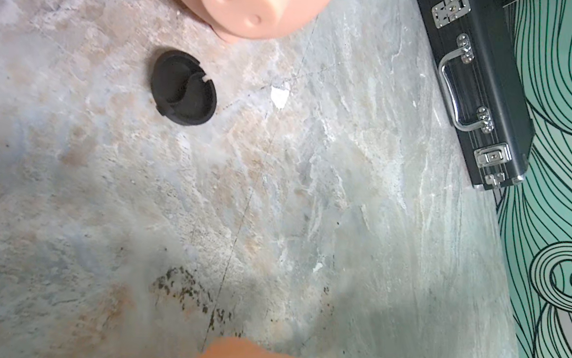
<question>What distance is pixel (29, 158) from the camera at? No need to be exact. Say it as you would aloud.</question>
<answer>one hundred twelve millimetres</answer>
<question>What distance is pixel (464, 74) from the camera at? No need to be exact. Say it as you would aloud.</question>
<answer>four hundred eighty-two millimetres</answer>
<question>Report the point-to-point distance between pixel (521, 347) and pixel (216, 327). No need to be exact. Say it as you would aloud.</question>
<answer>six hundred ninety-eight millimetres</answer>
